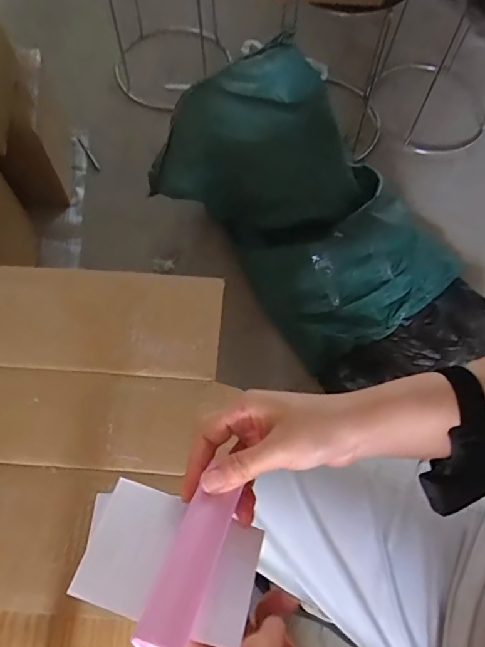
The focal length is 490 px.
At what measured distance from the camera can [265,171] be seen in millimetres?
1058

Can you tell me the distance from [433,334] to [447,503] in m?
0.77

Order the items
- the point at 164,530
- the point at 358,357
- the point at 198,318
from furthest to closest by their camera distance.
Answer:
the point at 358,357 > the point at 198,318 > the point at 164,530

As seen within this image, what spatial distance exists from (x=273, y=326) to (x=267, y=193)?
0.30 metres

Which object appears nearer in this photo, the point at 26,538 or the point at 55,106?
the point at 26,538

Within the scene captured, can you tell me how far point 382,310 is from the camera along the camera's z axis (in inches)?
42.76

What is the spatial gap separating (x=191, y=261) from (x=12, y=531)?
784 millimetres

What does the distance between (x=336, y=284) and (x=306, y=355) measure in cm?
17.0

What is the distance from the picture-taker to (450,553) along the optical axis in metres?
0.45

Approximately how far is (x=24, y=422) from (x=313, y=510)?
320 mm

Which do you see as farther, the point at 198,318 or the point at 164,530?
the point at 198,318

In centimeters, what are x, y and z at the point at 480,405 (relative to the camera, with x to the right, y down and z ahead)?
(17.1, 5.9, 35.1)

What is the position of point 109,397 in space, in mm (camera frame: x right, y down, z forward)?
(-146, 81, 537)

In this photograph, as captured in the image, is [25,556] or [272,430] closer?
[272,430]

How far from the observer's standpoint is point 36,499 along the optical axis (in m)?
0.49

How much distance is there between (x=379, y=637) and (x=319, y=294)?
71.2 cm

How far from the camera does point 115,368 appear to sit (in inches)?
21.68

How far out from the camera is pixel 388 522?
0.46 meters

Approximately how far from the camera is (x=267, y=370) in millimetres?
1031

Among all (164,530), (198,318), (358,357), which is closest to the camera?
(164,530)

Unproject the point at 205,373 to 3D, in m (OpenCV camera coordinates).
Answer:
(-0.042, 0.056, 0.552)

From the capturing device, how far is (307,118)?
1.02m

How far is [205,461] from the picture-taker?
35.1 centimetres
